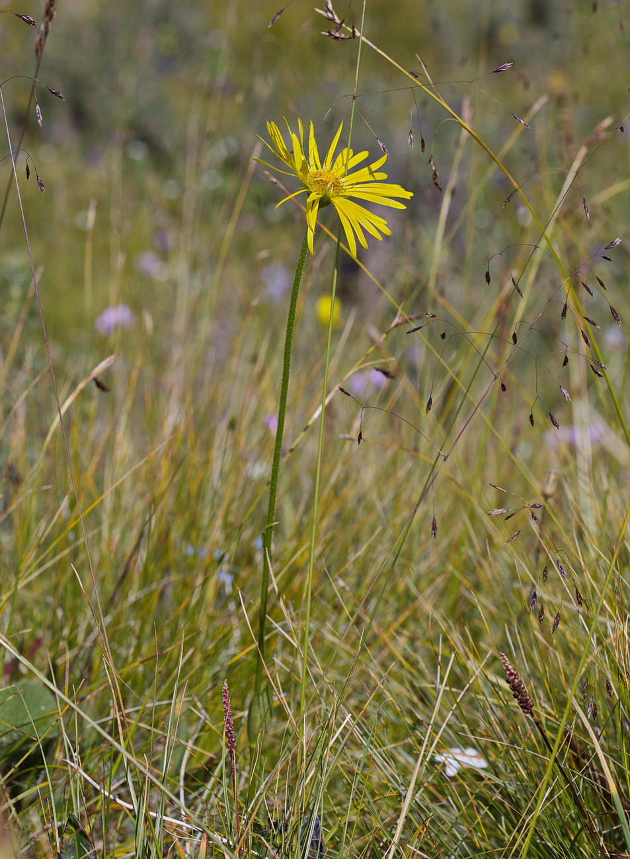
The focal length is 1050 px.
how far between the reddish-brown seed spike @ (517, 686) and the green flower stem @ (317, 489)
around 9.5 cm
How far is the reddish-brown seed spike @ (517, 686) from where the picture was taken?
around 35.6 cm
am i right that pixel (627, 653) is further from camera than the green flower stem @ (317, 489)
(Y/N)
Y
